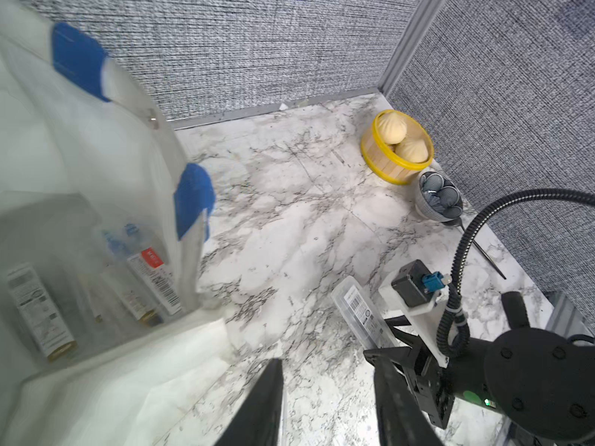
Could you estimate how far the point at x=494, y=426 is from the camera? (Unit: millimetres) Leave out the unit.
373
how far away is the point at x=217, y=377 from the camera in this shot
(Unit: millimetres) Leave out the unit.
310
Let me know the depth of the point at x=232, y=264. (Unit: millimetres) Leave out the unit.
377
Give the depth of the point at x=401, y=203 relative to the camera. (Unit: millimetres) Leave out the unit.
539
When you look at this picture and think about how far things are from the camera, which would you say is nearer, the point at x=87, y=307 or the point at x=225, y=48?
point at x=87, y=307
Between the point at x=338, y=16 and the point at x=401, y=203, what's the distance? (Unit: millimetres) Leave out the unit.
390
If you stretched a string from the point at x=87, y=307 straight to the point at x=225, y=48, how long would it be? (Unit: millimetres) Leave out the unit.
415
